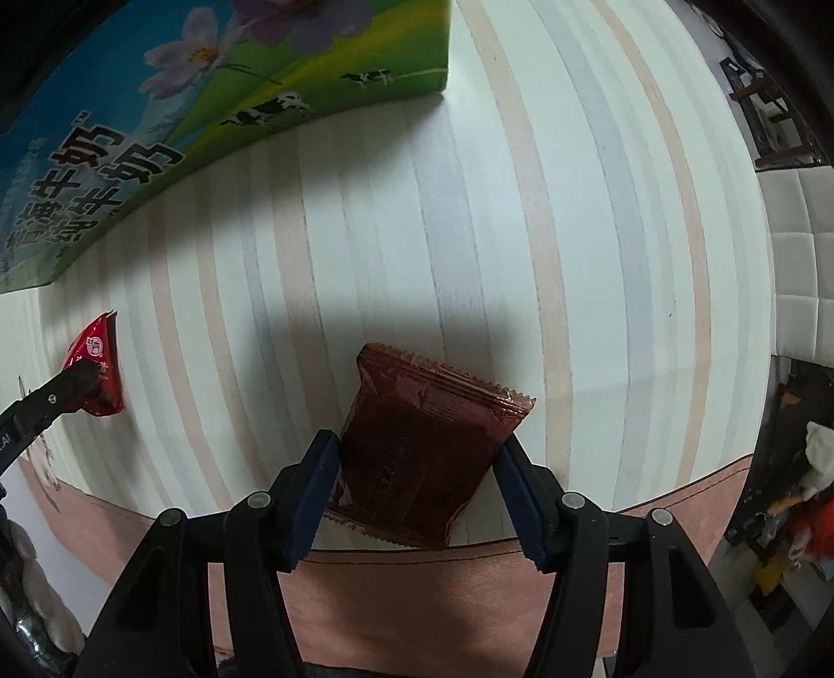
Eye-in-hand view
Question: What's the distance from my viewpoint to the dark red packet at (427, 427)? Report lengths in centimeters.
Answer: Roughly 9.6cm.

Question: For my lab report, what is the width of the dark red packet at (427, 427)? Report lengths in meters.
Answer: Roughly 0.047m.

